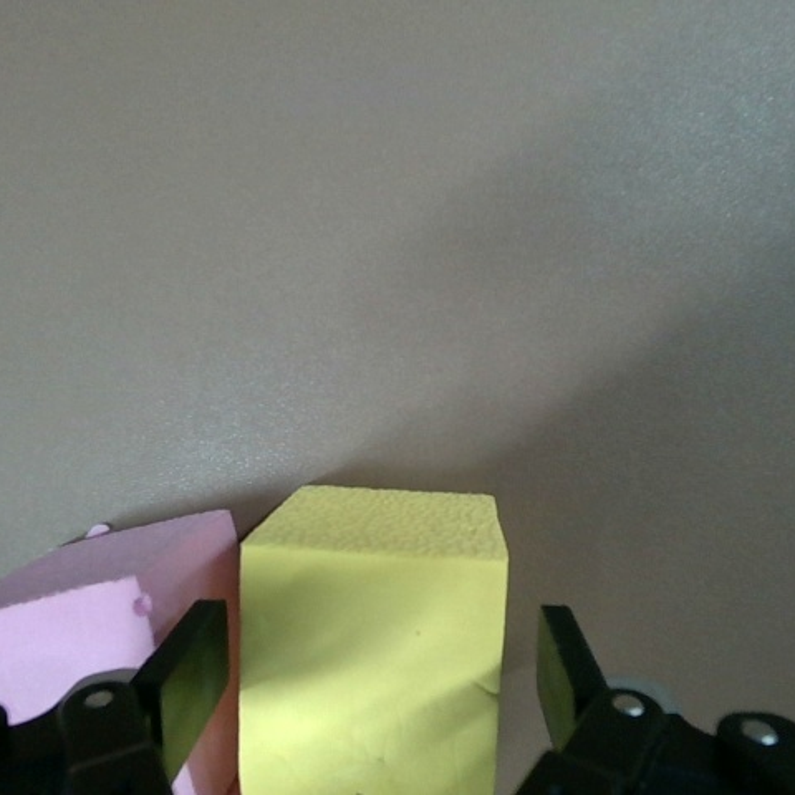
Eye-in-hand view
1. In a straight line, how far is the yellowish block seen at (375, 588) from the fingertips (m)? Tell me briefly.
Around 0.031m, I'd say.
